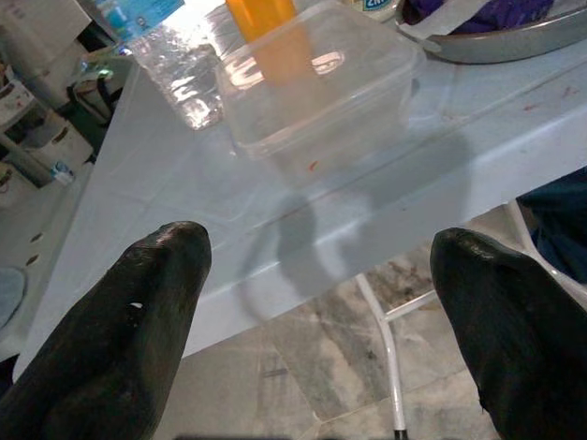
The 3D distance between pixel column 479, row 329 and pixel column 274, row 402 comes to ninety-two centimetres.
From the lens, pixel column 274, row 402 is about eighty-nine centimetres away.
The scene depth at pixel column 443, row 198 is twenty centimetres.
Pixel column 121, row 146 sits forty-five centimetres from the camera.
Out of pixel column 479, row 329 and pixel column 585, row 60, the one further from the camera is pixel column 585, row 60.
For pixel column 269, row 187 versus pixel column 242, row 293, closer to the camera is pixel column 242, row 293.
The 3D distance between pixel column 443, row 198 and pixel column 242, row 293 comes to twelve centimetres.
